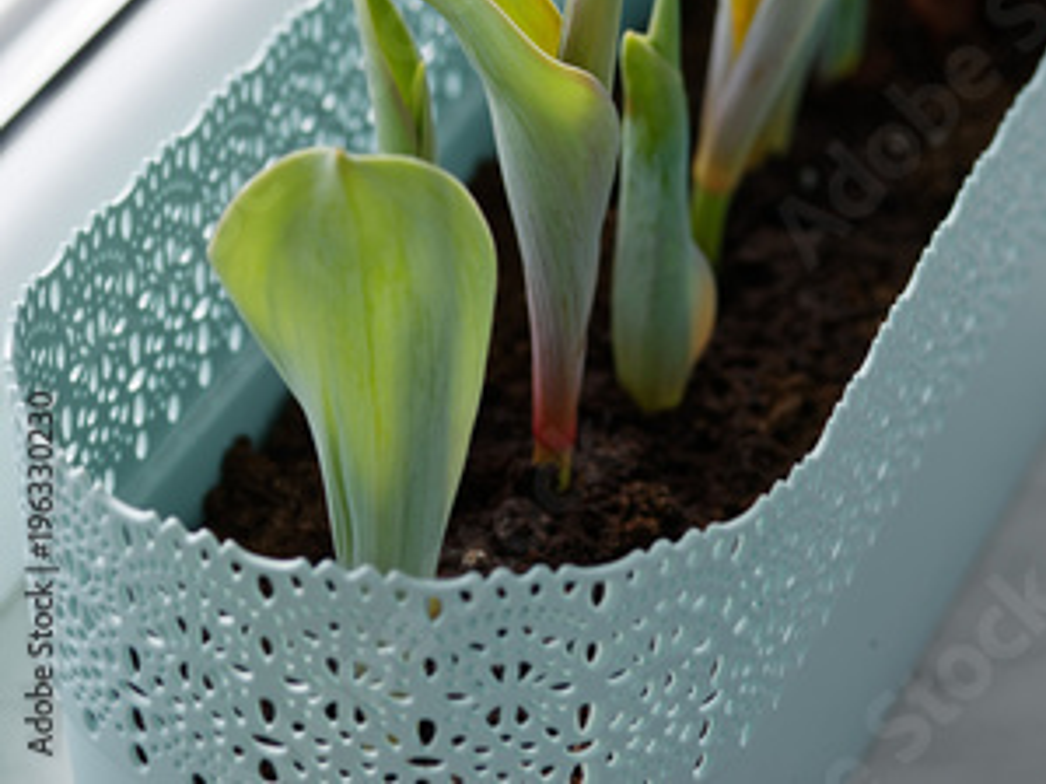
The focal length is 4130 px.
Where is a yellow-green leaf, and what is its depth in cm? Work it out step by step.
Pixel: (369, 334)
Edges: (330, 152), (421, 575)
Apparent span = sqrt((421 - 330)^2 + (575 - 152)^2) = 433 px
Real span ≈ 6.8 cm
Distance from the camera = focal length * real span / apparent span = 4130 * 6.8 / 433 = 64.9 cm
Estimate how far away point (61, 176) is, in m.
0.78
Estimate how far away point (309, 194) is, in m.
0.63
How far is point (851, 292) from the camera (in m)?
0.80
